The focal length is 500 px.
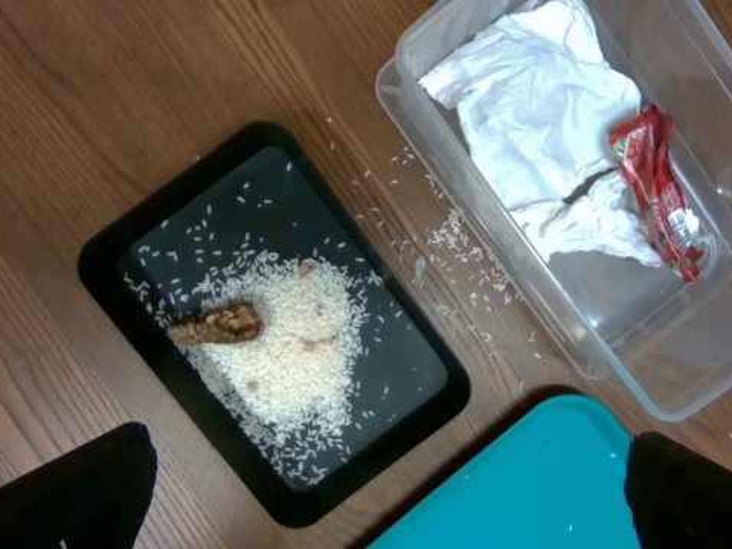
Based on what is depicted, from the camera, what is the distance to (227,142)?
0.397 metres

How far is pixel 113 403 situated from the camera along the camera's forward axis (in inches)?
16.01

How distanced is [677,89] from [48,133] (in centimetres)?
49.3

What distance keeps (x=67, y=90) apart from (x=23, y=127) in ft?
0.144

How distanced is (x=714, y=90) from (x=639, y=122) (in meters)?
0.051

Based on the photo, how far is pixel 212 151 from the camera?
0.400m

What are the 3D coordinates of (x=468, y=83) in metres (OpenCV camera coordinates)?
(0.079, -0.146, 0.375)

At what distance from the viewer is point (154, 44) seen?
1.304 ft

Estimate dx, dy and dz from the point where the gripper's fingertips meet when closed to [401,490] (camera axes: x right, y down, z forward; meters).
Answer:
(0.026, 0.149, 0.324)

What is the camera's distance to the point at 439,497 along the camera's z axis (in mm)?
415

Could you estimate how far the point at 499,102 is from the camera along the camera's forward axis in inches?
14.37

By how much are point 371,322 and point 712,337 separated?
0.265 meters

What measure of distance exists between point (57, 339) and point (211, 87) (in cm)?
23.3

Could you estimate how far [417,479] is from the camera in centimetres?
41.9

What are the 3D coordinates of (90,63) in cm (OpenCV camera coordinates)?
(-21.3, -16.4, 39.6)

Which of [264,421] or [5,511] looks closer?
[5,511]

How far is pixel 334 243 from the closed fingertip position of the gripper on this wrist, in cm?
31.8

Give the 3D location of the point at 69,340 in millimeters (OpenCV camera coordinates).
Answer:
(-234, 53, 403)

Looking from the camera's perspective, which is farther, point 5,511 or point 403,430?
point 403,430

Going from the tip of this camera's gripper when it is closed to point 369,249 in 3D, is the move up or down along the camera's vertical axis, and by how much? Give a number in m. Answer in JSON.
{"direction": "up", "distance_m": 0.055}

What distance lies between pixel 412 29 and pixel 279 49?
0.121m

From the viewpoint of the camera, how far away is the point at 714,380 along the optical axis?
0.321 m

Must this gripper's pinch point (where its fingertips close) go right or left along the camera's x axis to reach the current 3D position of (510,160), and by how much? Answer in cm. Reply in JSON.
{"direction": "right", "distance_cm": 11.0}

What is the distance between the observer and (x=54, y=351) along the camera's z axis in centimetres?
40.3
